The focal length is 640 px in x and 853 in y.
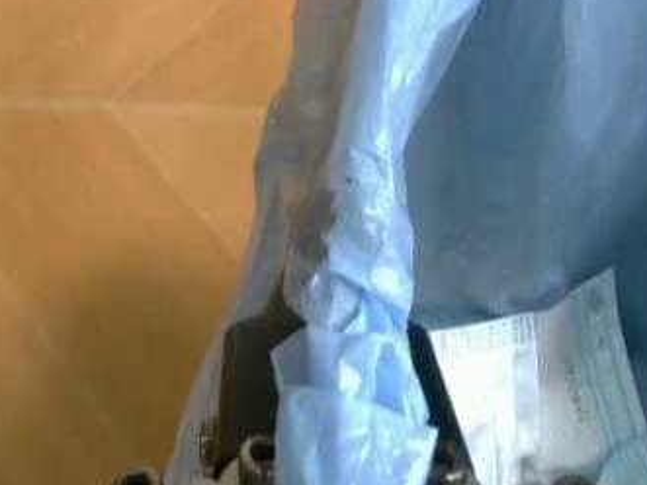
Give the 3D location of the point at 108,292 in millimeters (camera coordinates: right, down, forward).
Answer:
(-163, 28, 462)

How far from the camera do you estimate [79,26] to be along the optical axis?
560 mm

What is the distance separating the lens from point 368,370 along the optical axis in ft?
0.300

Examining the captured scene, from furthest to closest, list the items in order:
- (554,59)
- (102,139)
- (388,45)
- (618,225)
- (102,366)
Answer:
(102,139) → (102,366) → (618,225) → (554,59) → (388,45)

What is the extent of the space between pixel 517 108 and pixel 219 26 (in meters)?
0.437

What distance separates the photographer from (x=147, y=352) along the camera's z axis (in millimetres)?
448

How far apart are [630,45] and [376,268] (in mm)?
130

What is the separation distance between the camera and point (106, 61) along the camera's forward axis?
55.1cm

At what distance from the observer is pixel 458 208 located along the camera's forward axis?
0.772 feet

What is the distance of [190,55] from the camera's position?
0.570 metres

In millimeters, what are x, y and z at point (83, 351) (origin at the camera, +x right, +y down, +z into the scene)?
(-175, 59, 439)

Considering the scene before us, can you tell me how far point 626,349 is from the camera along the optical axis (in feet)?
0.808

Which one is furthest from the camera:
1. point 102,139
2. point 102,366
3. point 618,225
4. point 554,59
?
point 102,139

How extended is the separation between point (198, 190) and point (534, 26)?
0.365 m

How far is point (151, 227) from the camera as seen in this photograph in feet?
1.610

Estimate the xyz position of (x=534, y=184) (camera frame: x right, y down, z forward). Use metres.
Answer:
(0.068, -0.014, 0.214)

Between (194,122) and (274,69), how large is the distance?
0.284ft

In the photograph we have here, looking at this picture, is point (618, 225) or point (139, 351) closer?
point (618, 225)

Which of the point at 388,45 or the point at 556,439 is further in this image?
the point at 556,439

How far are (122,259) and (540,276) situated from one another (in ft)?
1.096

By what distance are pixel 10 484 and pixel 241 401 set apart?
1.175 ft

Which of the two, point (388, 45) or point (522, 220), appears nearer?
point (388, 45)

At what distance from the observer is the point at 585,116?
19.6 centimetres
